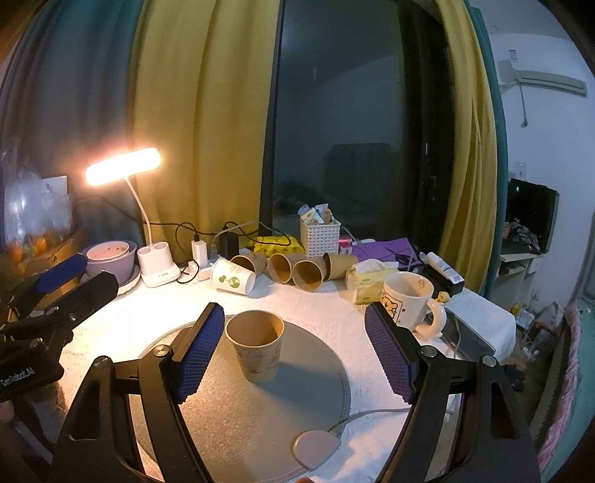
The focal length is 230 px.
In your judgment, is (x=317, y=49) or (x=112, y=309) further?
(x=317, y=49)

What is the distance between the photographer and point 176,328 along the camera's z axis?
0.352 meters

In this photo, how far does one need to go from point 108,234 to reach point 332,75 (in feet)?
3.182

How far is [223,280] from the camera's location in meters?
0.466

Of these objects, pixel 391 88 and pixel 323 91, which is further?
pixel 391 88

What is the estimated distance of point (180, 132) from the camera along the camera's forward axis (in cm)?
47.7

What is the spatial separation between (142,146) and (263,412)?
0.561 meters

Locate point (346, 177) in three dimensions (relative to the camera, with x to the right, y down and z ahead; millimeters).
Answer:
(217, -280, 919)

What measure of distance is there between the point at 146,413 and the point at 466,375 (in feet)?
0.351

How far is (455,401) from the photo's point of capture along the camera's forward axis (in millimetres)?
204

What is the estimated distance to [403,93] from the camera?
941 millimetres

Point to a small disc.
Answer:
(315, 445)

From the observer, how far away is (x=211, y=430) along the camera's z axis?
183 millimetres

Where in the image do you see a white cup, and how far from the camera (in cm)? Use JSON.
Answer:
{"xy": [232, 277], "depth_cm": 46.5}

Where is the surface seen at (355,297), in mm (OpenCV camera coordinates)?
(126, 112, 455)

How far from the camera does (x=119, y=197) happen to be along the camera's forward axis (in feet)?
1.472

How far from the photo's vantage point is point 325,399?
0.242 meters

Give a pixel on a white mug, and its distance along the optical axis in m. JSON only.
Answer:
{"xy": [408, 302], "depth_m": 0.340}

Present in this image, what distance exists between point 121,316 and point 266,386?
32.9 cm
